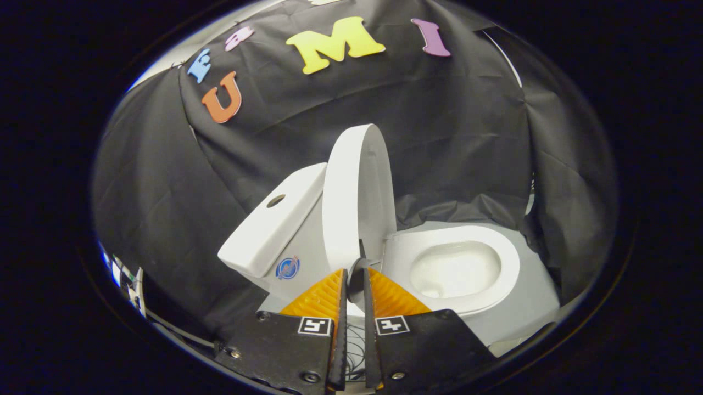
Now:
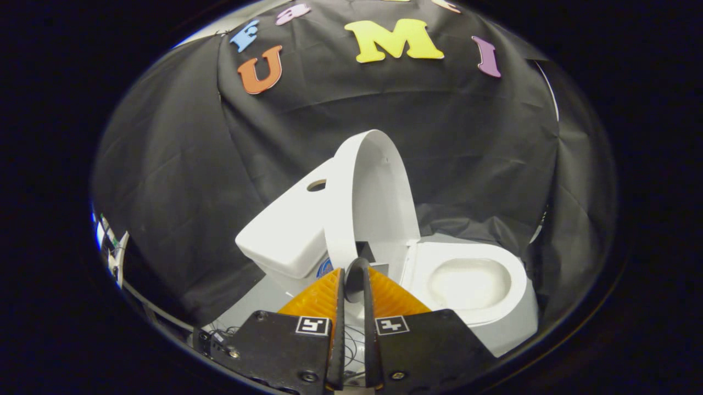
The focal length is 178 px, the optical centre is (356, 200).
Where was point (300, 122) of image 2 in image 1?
[269, 141]
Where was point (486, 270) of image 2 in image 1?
[474, 253]
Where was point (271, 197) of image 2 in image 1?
hidden
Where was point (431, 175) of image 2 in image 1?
[405, 166]
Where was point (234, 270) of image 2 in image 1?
[244, 289]
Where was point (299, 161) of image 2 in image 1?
[278, 178]
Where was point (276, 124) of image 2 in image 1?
[248, 147]
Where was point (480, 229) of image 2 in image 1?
[469, 209]
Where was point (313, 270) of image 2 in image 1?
[271, 270]
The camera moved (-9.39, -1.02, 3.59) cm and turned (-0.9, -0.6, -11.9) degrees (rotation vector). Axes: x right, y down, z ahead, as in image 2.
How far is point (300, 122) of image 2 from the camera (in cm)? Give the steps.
In image 1: (269, 141)
Lens distortion: too large to triangulate
Depth ≈ 82.1 cm
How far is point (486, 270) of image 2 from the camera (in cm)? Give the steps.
In image 1: (474, 253)
Lens distortion: too large to triangulate
Depth ≈ 43.0 cm
